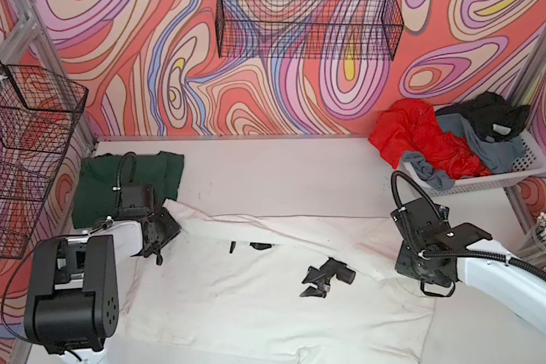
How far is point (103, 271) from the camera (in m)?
0.52
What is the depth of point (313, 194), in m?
1.10
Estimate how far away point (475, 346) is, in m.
0.85
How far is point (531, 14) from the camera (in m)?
1.01
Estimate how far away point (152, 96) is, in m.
1.18
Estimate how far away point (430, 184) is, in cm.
100.2
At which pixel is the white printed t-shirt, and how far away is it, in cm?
(314, 294), 92.7 cm
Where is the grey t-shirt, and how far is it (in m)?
(493, 154), 1.089 m
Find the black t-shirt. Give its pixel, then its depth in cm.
(490, 112), 114.1 cm
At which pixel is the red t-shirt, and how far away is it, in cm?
(398, 128), 109.4 cm
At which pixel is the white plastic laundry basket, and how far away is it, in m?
(531, 158), 1.092 m
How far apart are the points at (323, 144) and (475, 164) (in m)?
0.41
